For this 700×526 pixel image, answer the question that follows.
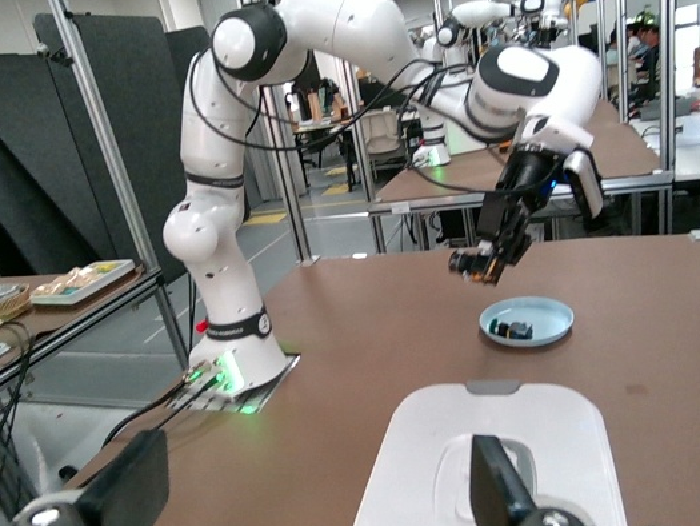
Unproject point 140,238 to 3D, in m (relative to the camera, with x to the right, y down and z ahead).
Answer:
(-0.734, -0.087, 1.815)

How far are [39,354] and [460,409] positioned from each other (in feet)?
4.42

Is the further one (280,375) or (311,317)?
(311,317)

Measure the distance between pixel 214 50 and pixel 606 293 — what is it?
36.21 inches

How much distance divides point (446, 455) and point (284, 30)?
0.58 m

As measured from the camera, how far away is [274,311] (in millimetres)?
1377

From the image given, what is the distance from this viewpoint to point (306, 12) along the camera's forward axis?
71.3 centimetres

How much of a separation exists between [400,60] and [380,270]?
32.40 inches

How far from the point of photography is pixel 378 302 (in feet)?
4.26

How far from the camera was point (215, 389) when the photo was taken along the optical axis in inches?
40.06

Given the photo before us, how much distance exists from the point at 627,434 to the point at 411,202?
1523 millimetres

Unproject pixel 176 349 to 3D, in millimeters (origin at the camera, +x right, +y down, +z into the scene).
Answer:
(-644, 320, 1928)

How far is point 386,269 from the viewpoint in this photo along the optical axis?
4.946 feet

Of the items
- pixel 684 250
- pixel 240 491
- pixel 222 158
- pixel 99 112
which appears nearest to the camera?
pixel 240 491

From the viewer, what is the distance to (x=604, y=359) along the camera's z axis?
89.4 centimetres

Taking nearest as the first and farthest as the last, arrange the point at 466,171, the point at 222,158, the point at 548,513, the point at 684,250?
the point at 548,513, the point at 222,158, the point at 684,250, the point at 466,171

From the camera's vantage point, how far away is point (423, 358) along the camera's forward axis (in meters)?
1.02

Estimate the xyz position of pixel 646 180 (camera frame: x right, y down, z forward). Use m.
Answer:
(1.079, -0.299, 1.849)

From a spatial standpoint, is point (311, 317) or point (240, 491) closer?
point (240, 491)

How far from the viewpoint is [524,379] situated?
2.905 feet

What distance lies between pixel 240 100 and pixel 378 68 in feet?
0.70

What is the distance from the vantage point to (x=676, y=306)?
1001 millimetres

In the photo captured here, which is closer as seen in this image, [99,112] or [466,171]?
[99,112]
